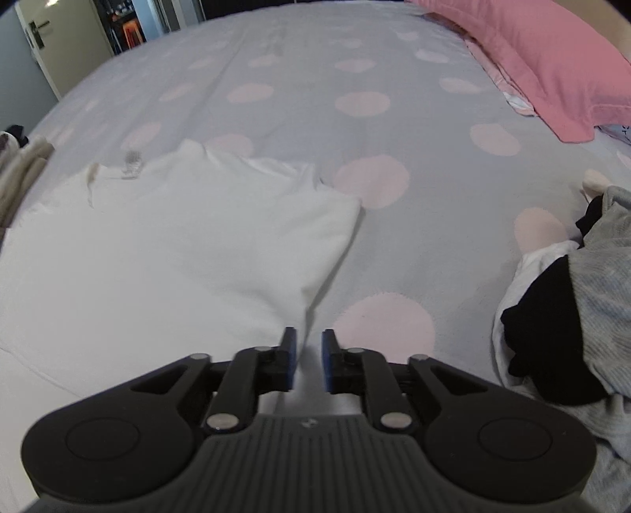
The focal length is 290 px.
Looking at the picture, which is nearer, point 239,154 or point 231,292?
point 231,292

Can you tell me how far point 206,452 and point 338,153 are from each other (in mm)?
281

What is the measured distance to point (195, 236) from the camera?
0.784 feet

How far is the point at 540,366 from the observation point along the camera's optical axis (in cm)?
11.6

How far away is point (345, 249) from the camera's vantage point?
220mm

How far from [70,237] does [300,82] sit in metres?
0.379

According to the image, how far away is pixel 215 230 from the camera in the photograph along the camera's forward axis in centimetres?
24.0

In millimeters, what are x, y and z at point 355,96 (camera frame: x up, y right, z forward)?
(226, 54, 343)

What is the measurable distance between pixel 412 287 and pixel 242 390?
0.157 metres

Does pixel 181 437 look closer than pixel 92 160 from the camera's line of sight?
Yes

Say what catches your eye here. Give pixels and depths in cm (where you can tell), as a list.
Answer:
- dotted grey bedspread (315,79): 38.2 cm
- pink pillow (552,59)

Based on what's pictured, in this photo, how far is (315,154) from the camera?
28.1 cm

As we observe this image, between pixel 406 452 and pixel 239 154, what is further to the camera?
pixel 239 154

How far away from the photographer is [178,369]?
8.0 centimetres

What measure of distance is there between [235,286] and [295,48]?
0.529 meters

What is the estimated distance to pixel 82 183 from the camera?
31.7 cm

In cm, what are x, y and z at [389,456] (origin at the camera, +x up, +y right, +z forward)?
(-3.5, 1.4, 4.6)

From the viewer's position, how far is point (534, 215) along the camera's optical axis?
224mm
